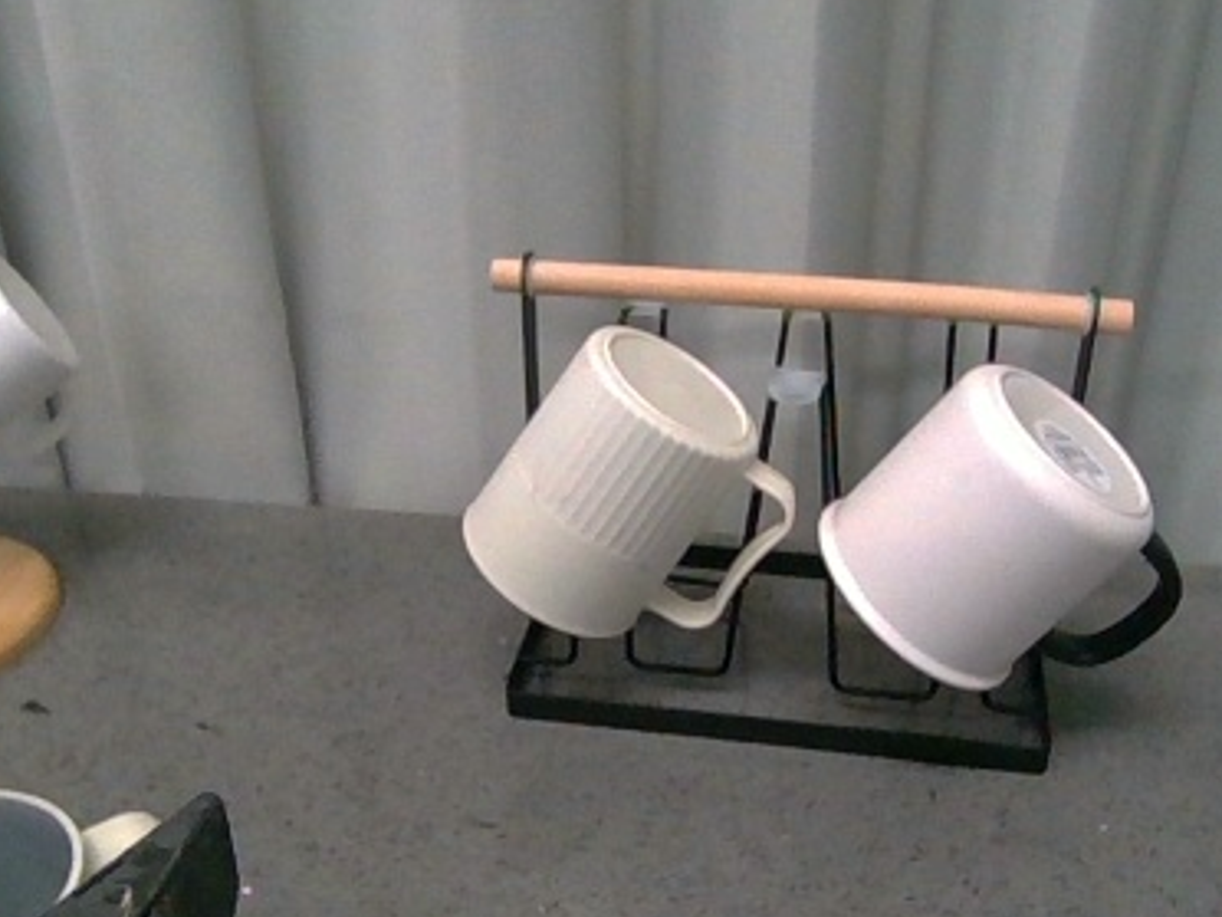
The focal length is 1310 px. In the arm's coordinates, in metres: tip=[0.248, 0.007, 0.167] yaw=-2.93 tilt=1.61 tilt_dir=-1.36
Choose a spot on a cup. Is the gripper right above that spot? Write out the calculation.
Cup: at (632, 451)
Spot straight below the gripper: below the image
Gap right in the image: about -0.014 m
Gap up in the image: about 0.353 m
Image right, in the arm's axes = (cos(yaw), sin(yaw)) = (cos(-2.93), sin(-2.93)) = (-0.978, -0.210)
Image up, in the arm's axes = (-sin(yaw), cos(yaw)) = (0.210, -0.978)
Move = gap right * image right + gap up * image up = -0.014 * (-0.978, -0.210) + 0.353 * (0.210, -0.978) = (0.088, -0.342) m
Target = tip + move = (0.248, 0.007) + (0.088, -0.342) = (0.336, -0.335) m
Length of the move = sqrt(0.088^2 + (-0.342)^2) = 0.353 m
Lined up (within 0.02 m)? 0.353 >= 0.02, so no
